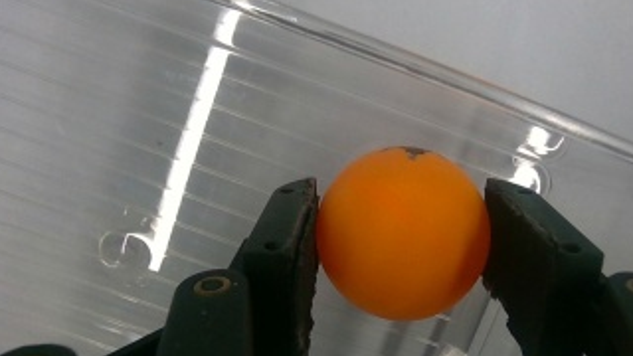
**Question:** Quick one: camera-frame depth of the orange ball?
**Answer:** Its depth is about 76 mm.

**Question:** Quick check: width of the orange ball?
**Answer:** The orange ball: about 34 mm.

